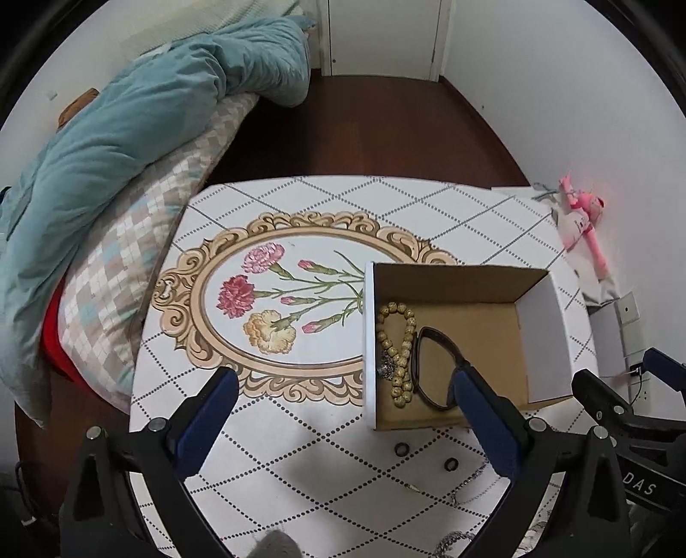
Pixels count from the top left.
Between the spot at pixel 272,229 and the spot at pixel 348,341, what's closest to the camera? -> spot at pixel 348,341
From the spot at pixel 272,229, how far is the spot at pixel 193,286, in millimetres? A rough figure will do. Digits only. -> 115
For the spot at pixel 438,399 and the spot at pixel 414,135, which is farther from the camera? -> spot at pixel 414,135
